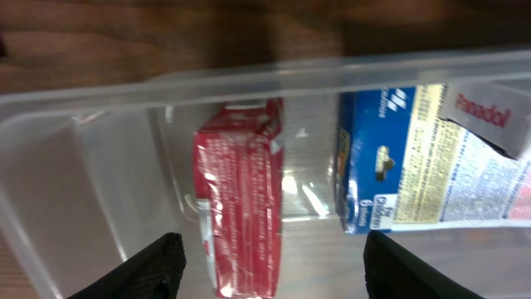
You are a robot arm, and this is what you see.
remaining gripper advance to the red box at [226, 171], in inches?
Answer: Something like 1.1 inches.
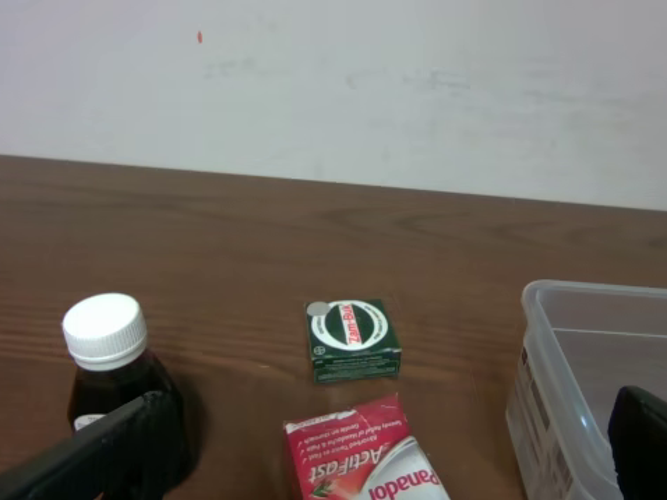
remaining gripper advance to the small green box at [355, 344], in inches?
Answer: Something like 7.4 inches.
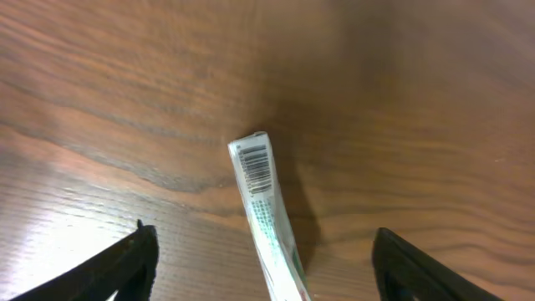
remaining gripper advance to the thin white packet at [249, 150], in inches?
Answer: Something like 2.7 inches.
